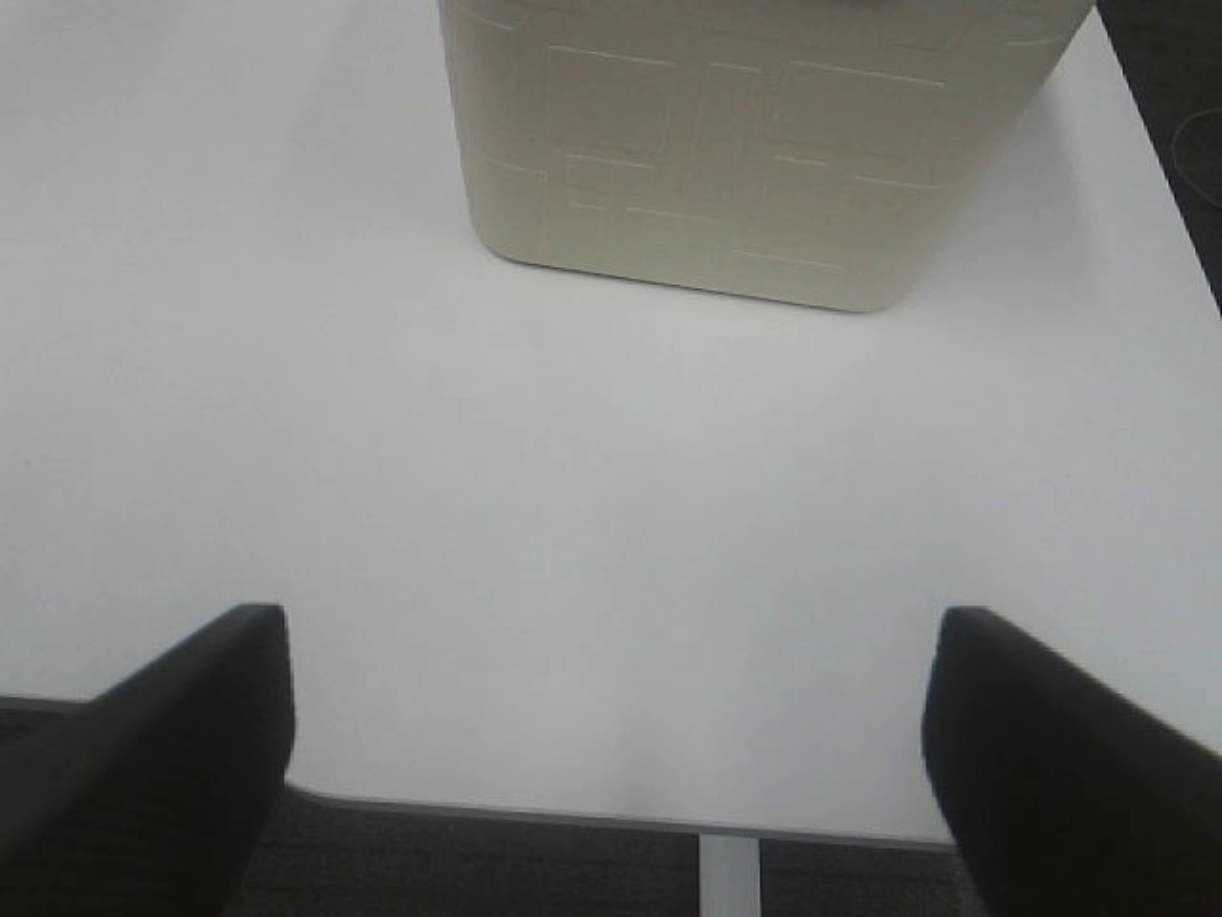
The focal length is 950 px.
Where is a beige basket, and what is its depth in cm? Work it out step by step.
Position in the image: (764, 155)
Endpoints: (461, 156), (991, 156)
Size in pixels = 991 - 461 = 530 px
Actual size ~ 21.3 cm
Distance from the camera = focal length * actual size / size in pixels = 950 * 21.3 / 530 = 38.2 cm
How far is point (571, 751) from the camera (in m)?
0.343
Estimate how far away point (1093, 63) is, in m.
0.588
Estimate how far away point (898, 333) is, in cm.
46.0
